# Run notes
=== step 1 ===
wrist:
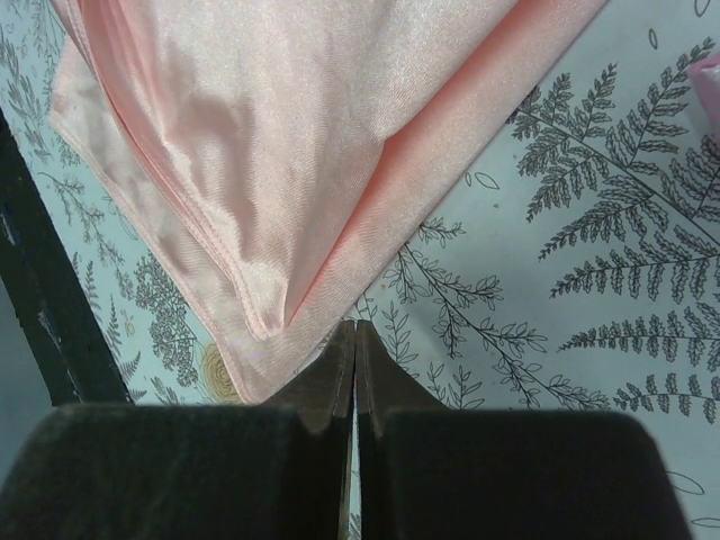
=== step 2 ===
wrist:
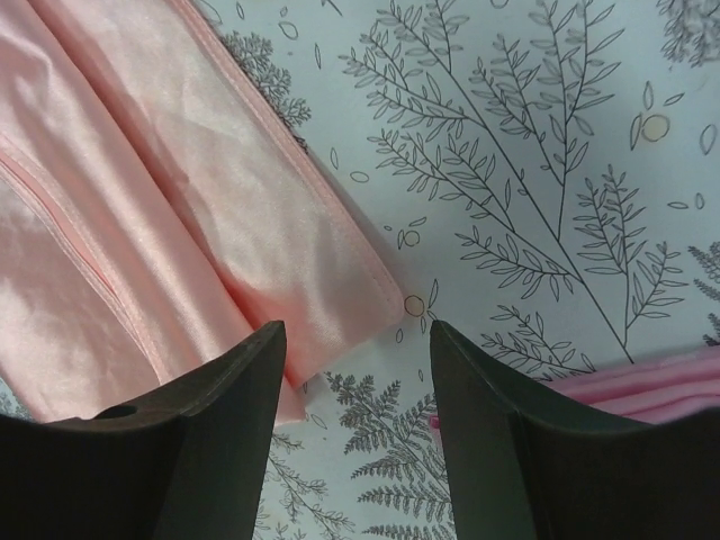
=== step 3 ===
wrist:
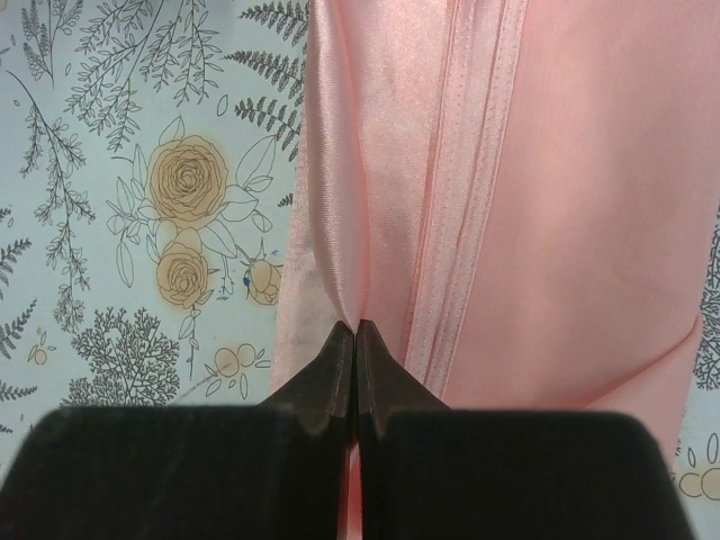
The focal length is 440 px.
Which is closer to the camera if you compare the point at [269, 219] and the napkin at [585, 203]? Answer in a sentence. The nearer one is the napkin at [585, 203].
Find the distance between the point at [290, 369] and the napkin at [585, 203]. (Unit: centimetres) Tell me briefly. approx 12.7 centimeters
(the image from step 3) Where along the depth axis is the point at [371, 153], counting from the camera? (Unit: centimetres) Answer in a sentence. The camera is 16.1 centimeters from the point at [371, 153].
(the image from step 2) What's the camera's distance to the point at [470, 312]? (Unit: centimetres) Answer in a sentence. I'd estimate 16.5 centimeters.
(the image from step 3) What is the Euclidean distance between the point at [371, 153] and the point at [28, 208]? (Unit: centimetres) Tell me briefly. About 17.4 centimeters, straight-line.
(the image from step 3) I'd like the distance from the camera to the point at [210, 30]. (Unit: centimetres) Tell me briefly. 18.6 centimeters, roughly.
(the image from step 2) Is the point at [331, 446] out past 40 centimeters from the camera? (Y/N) N
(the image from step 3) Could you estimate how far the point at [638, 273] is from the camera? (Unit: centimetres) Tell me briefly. Close to 14.2 centimeters.
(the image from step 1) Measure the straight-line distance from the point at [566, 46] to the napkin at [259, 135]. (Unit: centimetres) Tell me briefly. Around 12.2 centimeters.
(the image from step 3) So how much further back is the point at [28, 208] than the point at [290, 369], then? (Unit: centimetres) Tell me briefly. Close to 3.1 centimeters.
